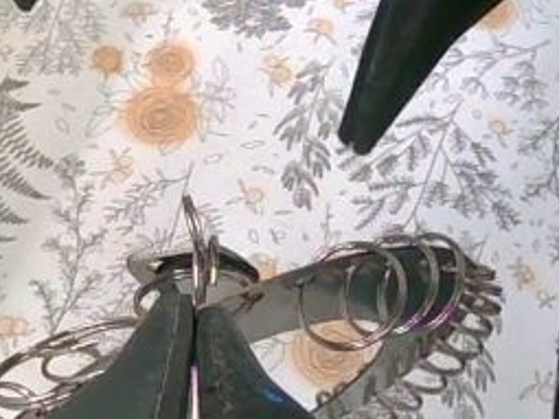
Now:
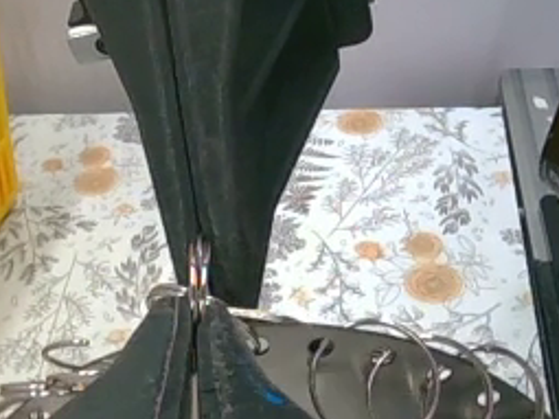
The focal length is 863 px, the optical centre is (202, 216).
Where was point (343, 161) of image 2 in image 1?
out of view
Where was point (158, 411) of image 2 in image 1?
on the gripper
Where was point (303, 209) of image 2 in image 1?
out of view
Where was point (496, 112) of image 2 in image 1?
out of view
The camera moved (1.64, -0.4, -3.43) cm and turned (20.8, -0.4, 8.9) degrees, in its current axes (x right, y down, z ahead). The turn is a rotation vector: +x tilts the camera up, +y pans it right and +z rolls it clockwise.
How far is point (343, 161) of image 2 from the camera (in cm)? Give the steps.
Match in image 1: out of view, so can't triangulate
Depth ≈ 72.6 cm
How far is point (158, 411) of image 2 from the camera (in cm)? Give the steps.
Match in image 1: it moves with the camera, so can't triangulate
Depth ≈ 9.3 cm
